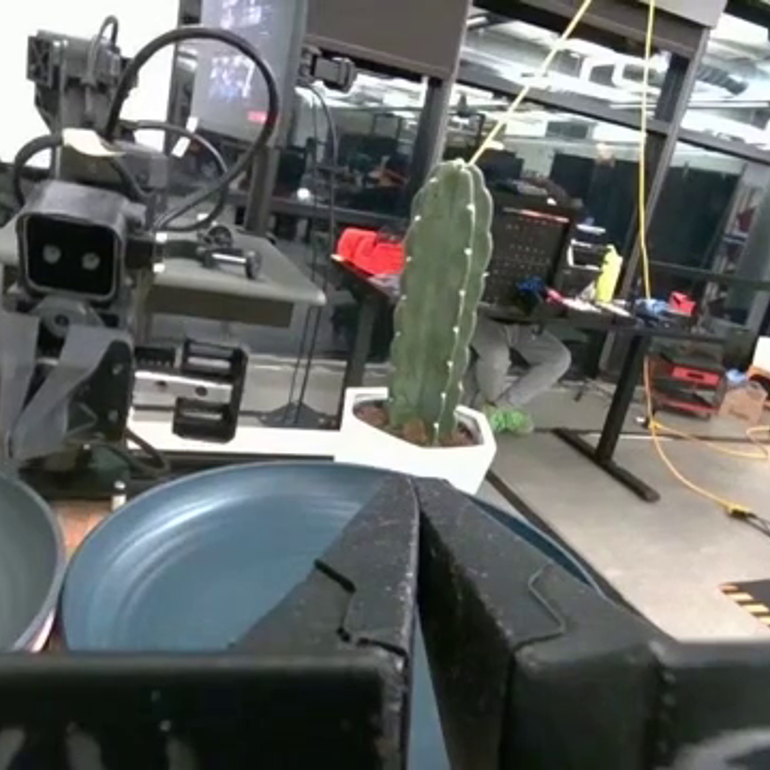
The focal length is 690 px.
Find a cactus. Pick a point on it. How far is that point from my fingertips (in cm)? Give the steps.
Where the fingertips would meet: at (420, 503), depth ≈ 10.9 cm
Cactus: at (448, 244), depth ≈ 53.1 cm
Forward = object depth - fingertip depth = 53.1 - 10.9 = 42.2 cm
Right of the fingertips ≈ 6.2 cm
Down from the fingertips ≈ -12.6 cm
Total distance = √(forward² + right² + down²) = √(42.2² + 6.2² + (-12.6)²) = 44.5 cm
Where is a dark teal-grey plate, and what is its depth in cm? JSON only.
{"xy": [199, 555], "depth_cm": 28.9}
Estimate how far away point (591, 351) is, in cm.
419.6
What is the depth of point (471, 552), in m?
0.08
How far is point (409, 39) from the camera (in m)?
3.36
